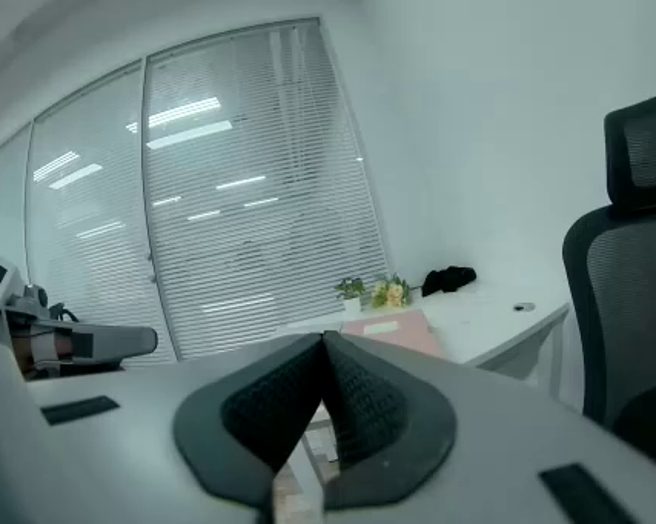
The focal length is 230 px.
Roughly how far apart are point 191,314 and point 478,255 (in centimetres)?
125.6

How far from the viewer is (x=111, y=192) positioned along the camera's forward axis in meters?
0.89

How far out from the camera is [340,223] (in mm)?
1039

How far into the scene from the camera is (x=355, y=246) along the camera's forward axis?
1055mm

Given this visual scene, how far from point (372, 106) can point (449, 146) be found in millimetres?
443

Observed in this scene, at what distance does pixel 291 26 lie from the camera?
35.79 inches

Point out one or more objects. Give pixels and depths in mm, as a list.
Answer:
- pink box (387, 329): 590 mm

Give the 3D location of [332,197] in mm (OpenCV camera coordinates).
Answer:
(22, -292, 1027)

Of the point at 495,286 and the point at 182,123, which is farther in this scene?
the point at 182,123

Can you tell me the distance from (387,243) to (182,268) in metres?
0.94

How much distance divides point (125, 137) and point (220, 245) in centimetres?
81.1

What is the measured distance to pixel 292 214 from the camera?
1.01 m

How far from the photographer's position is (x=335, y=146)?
100.9 centimetres

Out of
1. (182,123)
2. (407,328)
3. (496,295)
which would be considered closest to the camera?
(407,328)

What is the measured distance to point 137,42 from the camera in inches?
30.80

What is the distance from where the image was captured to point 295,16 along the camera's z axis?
34.30 inches

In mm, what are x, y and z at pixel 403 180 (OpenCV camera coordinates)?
(354, -371, 1008)

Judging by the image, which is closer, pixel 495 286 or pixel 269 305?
pixel 495 286
